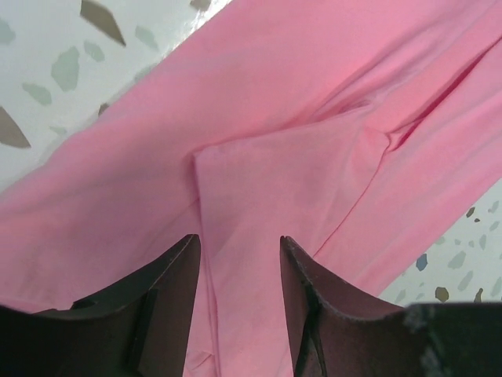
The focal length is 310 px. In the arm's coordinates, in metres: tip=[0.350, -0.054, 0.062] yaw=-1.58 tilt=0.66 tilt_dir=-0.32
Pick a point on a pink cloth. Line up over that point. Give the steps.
Pink cloth: pixel (335, 125)
Going straight down, the gripper lands at: (223, 212)
Error right in the image ≈ 0.074 m
Error up in the image ≈ 0.055 m
Image right, in the arm's axes = (cos(yaw), sin(yaw)) = (cos(-1.58), sin(-1.58)) = (-0.009, -1.000)
Image up, in the arm's axes = (-sin(yaw), cos(yaw)) = (1.000, -0.009)
Move = error right × image right + error up × image up = 0.074 × (-0.009, -1.000) + 0.055 × (1.000, -0.009) = (0.054, -0.074) m
Target = tip + move = (0.350, -0.054) + (0.054, -0.074) = (0.404, -0.128) m
Length of the move = √(0.054² + (-0.074)²) = 0.092 m
Already lined up (within 0.02 m)? 0.092 ≥ 0.02, so no
